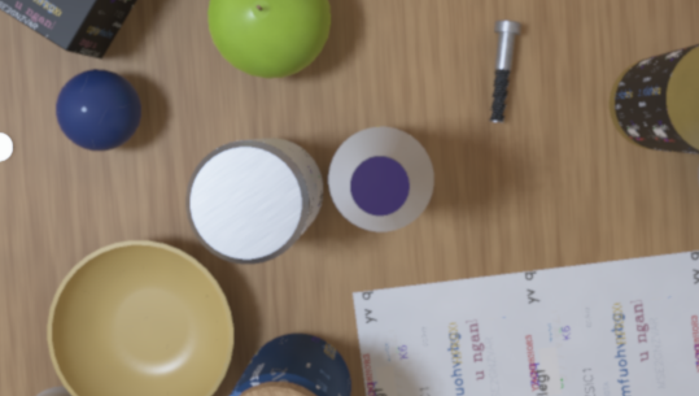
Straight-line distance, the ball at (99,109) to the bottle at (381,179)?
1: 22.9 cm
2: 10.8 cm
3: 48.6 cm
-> 1
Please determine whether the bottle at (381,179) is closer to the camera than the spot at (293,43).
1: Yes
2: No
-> 1
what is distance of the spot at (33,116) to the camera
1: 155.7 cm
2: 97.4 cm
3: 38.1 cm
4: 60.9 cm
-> 4
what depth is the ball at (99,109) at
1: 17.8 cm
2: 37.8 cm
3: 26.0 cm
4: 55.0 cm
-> 4
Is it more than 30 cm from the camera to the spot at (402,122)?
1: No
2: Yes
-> 2
